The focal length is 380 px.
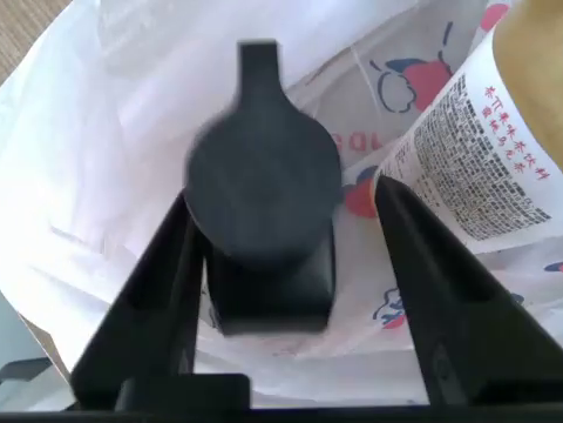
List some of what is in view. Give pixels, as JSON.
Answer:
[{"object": "shopping bag", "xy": [97, 129]}]

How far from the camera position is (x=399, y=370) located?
7.28 inches

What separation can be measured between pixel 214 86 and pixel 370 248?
113 millimetres

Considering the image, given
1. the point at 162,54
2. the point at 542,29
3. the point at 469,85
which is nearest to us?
the point at 542,29

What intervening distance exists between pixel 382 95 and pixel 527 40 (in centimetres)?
13.1

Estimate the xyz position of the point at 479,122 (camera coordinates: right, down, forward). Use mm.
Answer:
(53, -24, 105)

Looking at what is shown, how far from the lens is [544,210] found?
101 millimetres

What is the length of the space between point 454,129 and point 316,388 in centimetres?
12.9

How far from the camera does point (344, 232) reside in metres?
0.20

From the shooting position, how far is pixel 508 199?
10.7 cm

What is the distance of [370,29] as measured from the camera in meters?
0.21

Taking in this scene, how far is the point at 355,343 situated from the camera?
0.605ft

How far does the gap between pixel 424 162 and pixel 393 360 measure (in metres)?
0.10

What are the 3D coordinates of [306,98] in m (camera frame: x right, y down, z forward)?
(0.013, -0.061, 0.207)

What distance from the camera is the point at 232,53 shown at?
195mm

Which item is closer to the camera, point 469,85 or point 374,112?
point 469,85

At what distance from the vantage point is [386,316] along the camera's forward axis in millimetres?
184

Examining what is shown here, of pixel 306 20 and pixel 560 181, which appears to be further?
pixel 306 20
